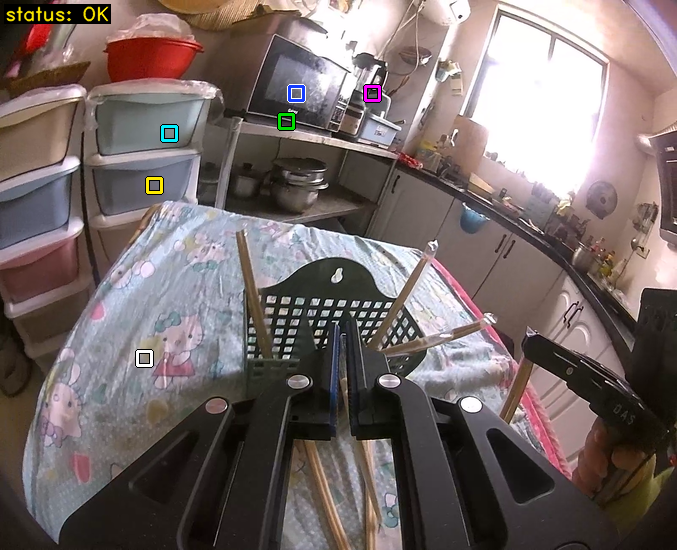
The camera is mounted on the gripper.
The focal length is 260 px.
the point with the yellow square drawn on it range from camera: 0.521 meters.
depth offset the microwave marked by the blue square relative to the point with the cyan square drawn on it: 0.208 meters.
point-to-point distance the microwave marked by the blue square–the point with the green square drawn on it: 0.102 meters.
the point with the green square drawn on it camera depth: 0.739 meters.
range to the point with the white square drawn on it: 0.230 meters.
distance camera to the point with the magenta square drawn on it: 0.997 meters.
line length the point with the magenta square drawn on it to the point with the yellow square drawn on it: 0.988 meters.
